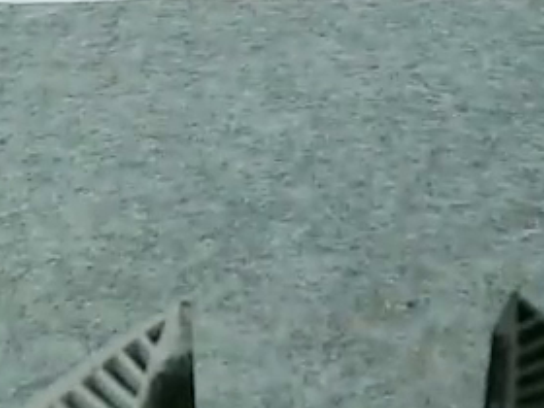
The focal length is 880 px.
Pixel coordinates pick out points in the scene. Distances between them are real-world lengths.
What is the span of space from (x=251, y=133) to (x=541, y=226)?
4.95 inches

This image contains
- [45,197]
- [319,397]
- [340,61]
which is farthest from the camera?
[340,61]

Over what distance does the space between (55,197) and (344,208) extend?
11.5cm

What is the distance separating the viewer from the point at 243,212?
0.34 metres

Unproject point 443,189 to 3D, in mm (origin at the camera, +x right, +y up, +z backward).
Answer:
(67, 6, -338)

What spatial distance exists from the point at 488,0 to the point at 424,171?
14.7cm

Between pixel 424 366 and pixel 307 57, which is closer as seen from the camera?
pixel 424 366

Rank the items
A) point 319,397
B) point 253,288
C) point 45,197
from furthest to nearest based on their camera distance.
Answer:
point 45,197, point 253,288, point 319,397

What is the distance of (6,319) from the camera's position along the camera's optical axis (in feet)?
0.99

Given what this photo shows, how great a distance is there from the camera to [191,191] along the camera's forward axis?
34.6 centimetres

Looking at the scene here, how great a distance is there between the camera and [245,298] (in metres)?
0.30

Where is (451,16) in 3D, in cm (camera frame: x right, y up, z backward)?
(9.1, 9.5, -43.9)

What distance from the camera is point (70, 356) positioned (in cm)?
28.7

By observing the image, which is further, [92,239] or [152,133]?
[152,133]

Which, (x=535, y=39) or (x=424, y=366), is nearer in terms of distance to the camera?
(x=424, y=366)

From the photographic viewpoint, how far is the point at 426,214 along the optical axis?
1.076 ft

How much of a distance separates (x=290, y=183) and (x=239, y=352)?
86mm

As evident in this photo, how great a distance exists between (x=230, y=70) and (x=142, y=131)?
5.8 cm

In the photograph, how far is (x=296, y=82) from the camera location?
1.315 ft

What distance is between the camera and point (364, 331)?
287 mm

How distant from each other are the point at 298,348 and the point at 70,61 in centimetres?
21.0

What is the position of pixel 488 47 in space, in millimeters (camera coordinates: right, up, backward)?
(103, 74, -413)

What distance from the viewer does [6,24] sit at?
1.493 ft
